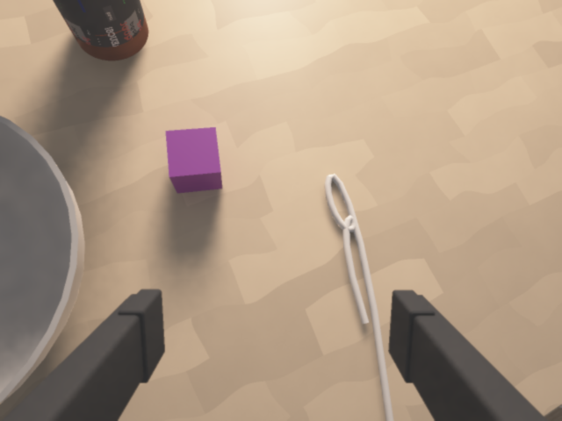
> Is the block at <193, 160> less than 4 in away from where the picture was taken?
no
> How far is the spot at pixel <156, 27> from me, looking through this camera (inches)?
11.2
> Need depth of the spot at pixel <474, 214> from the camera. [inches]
10.9
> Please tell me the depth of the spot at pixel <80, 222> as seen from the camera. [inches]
7.0
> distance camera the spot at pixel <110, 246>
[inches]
9.2
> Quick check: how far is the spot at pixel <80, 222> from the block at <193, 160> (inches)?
3.0
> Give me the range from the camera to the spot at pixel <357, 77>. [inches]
11.7
